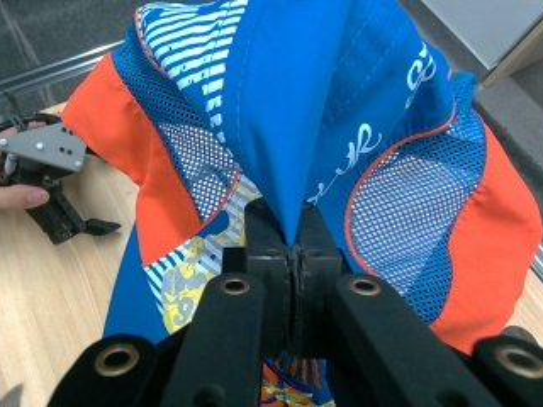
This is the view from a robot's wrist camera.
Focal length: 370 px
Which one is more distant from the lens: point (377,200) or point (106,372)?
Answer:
Point (377,200) is more distant.
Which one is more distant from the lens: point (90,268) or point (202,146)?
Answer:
Point (90,268) is more distant.
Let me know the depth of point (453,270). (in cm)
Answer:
Around 12.6 centimetres.
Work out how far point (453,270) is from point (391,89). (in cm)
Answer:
About 6.3 centimetres apart.
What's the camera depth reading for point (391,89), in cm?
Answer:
Roughly 10.9 centimetres.
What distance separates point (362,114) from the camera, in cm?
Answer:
11.1 centimetres.
